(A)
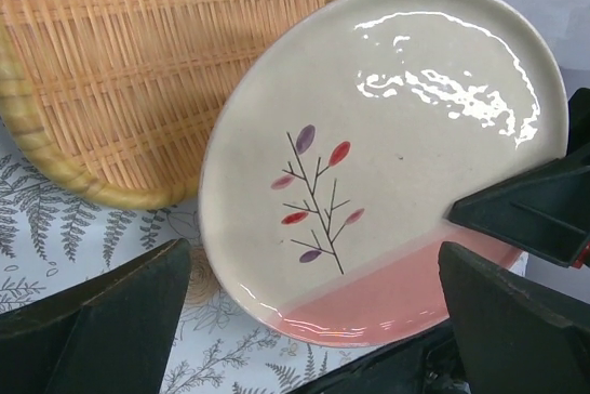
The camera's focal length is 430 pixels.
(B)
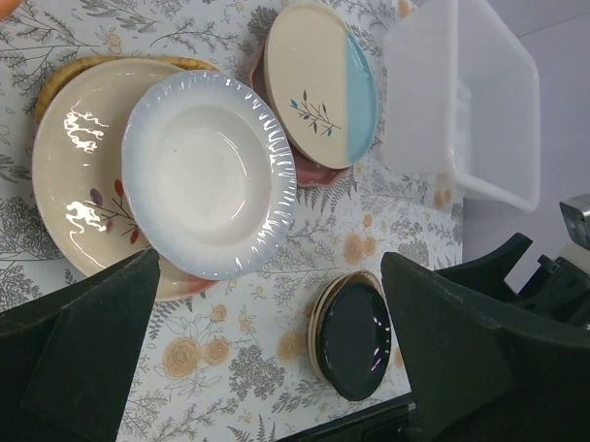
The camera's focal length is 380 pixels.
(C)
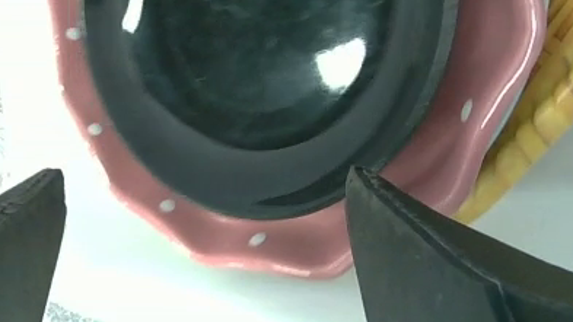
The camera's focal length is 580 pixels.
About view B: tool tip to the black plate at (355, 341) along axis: 112 millimeters
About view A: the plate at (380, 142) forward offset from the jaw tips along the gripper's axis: 75 millimeters
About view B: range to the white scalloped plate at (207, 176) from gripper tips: 222 millimeters
